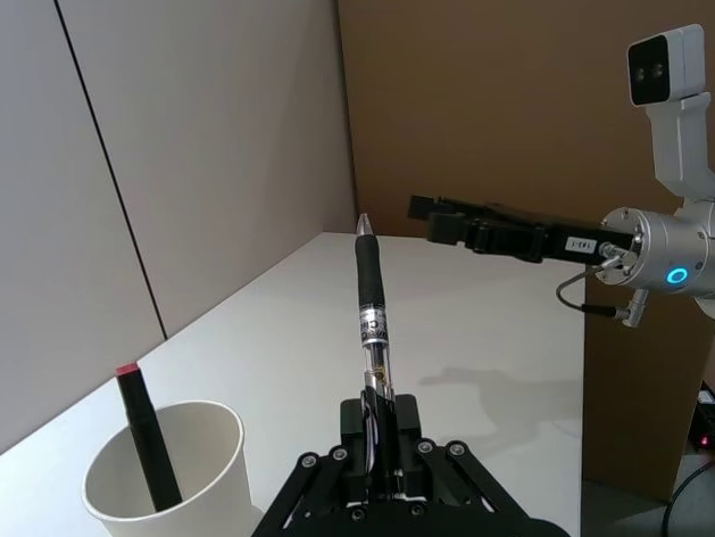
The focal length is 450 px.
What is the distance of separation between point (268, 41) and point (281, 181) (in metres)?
0.230

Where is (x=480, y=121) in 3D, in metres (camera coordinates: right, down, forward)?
(0.224, -0.269, 0.810)

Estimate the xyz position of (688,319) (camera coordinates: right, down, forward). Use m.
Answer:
(0.599, 0.092, 0.800)

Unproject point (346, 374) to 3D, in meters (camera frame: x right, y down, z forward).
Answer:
(-0.013, 0.121, 0.511)

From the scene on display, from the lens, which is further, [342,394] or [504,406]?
[342,394]

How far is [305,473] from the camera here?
14.4 cm

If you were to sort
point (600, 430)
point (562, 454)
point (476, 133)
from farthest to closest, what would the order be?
point (600, 430), point (476, 133), point (562, 454)

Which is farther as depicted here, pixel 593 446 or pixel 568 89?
pixel 593 446

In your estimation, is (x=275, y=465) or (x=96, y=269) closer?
(x=275, y=465)

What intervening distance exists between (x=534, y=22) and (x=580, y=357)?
54.3 cm

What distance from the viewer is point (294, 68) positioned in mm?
798

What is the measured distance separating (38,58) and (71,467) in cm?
39.6

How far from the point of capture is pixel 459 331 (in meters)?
0.566

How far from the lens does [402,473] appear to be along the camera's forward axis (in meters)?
0.152

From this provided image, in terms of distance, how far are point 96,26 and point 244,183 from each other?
0.945 feet

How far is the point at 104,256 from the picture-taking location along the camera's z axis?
0.521 metres

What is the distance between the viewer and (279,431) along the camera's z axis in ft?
1.430

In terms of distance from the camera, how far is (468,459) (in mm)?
145

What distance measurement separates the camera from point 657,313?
2.694 ft

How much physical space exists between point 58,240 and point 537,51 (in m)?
0.738

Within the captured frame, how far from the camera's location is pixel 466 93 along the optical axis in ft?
2.629

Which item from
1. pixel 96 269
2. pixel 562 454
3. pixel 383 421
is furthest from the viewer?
pixel 96 269

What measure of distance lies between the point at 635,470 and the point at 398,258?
2.398 ft
